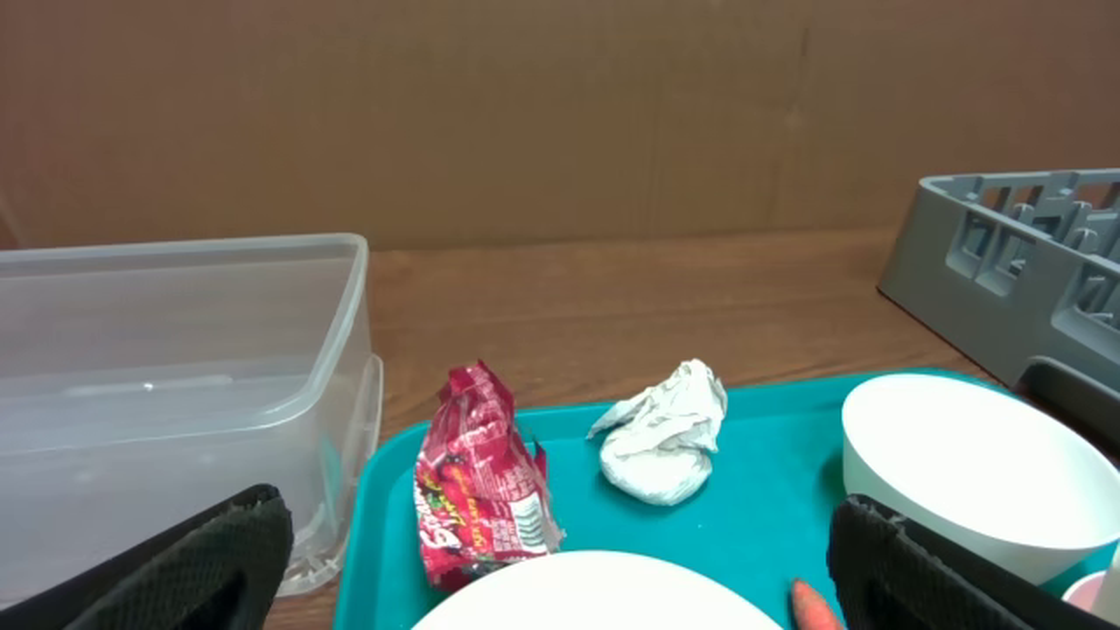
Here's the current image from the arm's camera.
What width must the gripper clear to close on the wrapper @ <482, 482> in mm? 70 mm.
